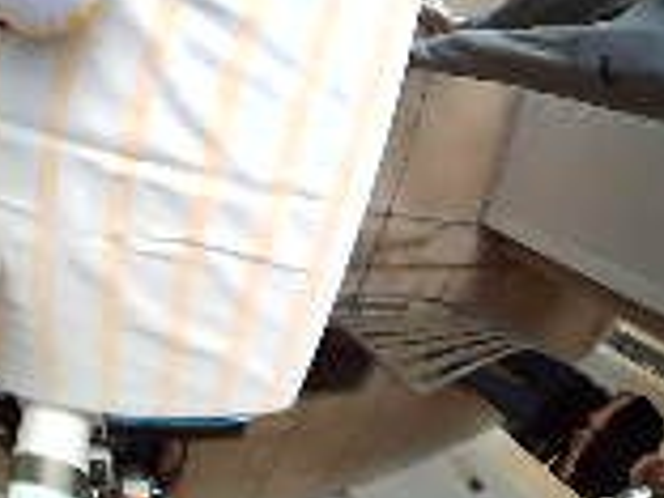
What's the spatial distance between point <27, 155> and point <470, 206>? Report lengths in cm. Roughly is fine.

169cm

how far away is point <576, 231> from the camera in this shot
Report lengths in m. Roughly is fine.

1.24m

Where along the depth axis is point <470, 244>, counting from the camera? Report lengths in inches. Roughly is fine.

68in

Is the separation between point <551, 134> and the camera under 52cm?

No

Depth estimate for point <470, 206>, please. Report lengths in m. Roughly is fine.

1.58m

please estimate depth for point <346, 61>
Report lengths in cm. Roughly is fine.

24cm

